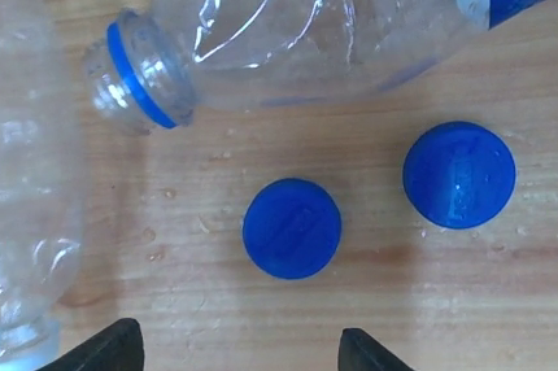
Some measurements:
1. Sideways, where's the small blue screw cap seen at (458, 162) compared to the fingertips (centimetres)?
6.1 centimetres to the right or so.
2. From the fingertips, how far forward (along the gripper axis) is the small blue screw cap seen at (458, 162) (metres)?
Approximately 0.039 metres.
